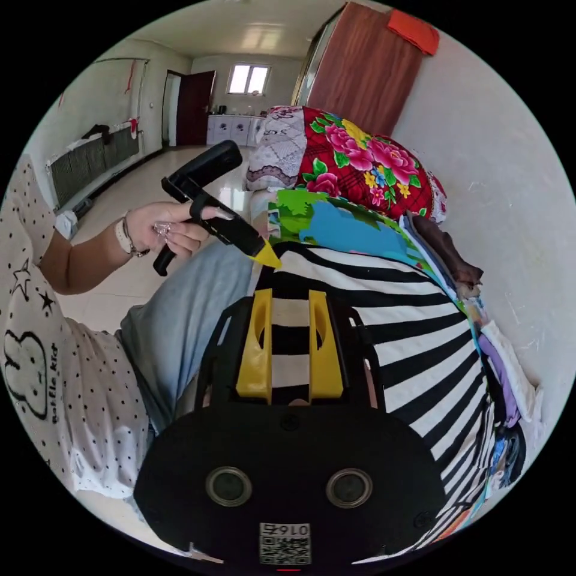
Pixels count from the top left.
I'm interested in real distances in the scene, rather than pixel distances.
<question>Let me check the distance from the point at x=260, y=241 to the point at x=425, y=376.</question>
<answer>39.3cm</answer>
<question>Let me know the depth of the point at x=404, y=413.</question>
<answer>20.2cm</answer>
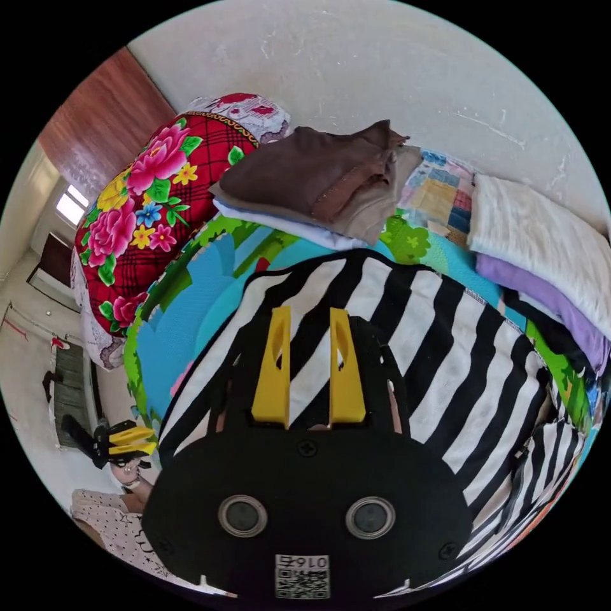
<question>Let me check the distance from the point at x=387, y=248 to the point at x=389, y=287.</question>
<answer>8.6cm</answer>
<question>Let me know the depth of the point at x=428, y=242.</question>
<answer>24.9cm</answer>
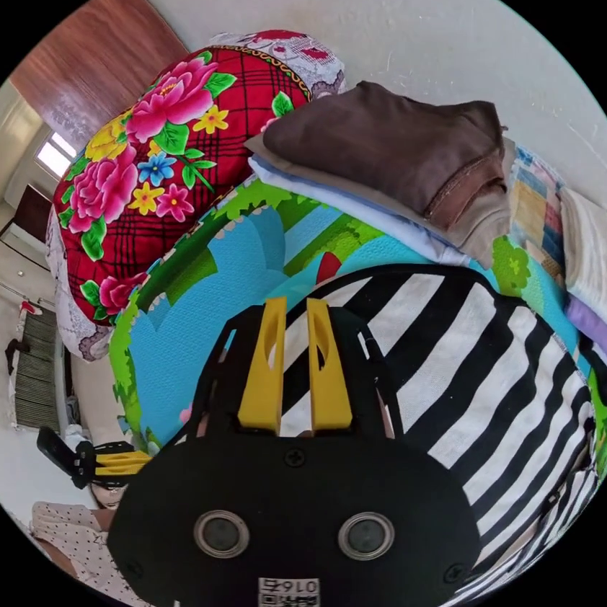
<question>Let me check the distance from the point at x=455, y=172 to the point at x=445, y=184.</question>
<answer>2.7cm</answer>
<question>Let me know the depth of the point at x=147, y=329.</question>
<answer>33.1cm</answer>
